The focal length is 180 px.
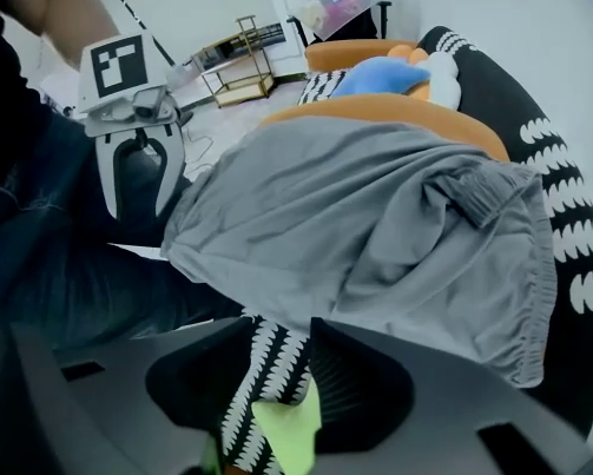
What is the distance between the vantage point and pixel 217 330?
71 mm

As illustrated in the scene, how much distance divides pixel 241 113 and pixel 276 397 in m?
1.80

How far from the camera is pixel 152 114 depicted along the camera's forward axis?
13.0 centimetres

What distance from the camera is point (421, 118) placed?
20.3cm

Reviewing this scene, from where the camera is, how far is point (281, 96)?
134.1 cm

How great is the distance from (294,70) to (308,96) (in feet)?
4.64

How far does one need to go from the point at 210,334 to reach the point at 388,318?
0.14 m

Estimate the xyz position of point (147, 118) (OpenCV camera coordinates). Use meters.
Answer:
(-0.153, -0.125, 0.129)

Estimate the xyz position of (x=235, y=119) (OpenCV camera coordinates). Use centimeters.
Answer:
(-51.8, -101.9, 131.1)

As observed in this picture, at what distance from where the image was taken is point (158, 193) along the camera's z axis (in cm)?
17.3

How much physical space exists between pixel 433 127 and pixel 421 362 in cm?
29.1

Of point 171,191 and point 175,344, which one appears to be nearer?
point 175,344

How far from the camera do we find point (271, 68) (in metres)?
1.41

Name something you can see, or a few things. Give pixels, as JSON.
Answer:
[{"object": "green star cushion", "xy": [289, 440]}, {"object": "striped cover", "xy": [265, 373]}, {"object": "bunched band", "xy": [482, 196]}, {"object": "grey shorts", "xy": [380, 229]}]

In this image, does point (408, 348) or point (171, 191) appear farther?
point (171, 191)

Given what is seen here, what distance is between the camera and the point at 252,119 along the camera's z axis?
1.25 m

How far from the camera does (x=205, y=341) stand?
6.0cm
